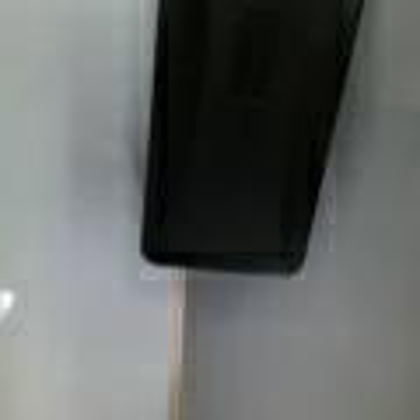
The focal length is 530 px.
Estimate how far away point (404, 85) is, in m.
0.182
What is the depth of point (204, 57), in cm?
13.0
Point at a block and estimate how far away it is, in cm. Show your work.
Location: (250, 131)
Edge pixels: (153, 125), (331, 139)
Apparent size = sqrt((331 - 153)^2 + (139 - 125)^2) = 179 px
Physical size: about 4.7 cm
Distance = focal length * physical size / apparent size = 530 * 4.7 / 179 = 13.9 cm
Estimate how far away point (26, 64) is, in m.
0.161
